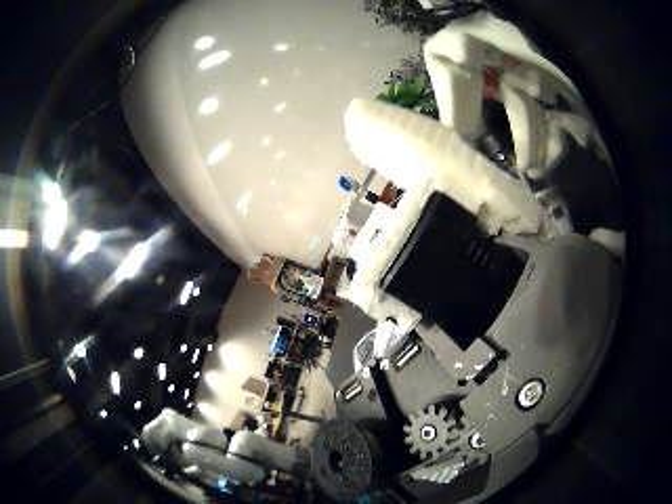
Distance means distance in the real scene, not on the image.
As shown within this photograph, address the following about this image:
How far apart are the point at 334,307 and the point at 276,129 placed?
60.25 inches

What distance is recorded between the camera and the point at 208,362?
4.332 meters

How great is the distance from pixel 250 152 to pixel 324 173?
51.5 centimetres

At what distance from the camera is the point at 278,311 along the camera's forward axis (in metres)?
5.815

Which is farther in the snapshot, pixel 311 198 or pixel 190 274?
pixel 190 274

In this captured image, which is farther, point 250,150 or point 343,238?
point 250,150

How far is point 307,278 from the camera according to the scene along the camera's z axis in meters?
1.544

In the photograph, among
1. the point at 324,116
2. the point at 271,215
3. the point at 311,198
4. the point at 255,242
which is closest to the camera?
the point at 324,116

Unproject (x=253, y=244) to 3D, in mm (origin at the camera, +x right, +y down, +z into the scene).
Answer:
(-1346, -67, 2492)

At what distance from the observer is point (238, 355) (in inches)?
187.97

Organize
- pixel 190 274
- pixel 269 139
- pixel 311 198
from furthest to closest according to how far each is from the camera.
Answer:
pixel 190 274
pixel 311 198
pixel 269 139

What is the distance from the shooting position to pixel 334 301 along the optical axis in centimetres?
152.8

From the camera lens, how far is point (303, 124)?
0.626 m

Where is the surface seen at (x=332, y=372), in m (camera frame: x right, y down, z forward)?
(-0.003, 0.480, 0.518)

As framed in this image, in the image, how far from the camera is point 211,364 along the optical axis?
4314 millimetres

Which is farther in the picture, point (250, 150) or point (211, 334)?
point (211, 334)

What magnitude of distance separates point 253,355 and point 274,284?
4812mm

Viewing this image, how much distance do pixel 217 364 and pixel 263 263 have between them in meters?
5.788

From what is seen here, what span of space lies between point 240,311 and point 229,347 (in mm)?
1530

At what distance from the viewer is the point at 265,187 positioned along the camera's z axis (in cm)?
114.0

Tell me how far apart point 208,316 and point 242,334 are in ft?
4.895

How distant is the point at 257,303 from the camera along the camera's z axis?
584.6cm

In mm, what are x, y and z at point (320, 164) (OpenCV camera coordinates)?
(-74, -464, 818)
